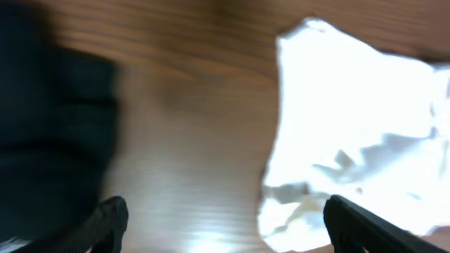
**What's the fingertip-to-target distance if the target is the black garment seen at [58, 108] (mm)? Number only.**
171

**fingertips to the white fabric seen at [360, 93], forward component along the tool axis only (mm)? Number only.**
180

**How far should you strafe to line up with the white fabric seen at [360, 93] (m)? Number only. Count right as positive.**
+0.154

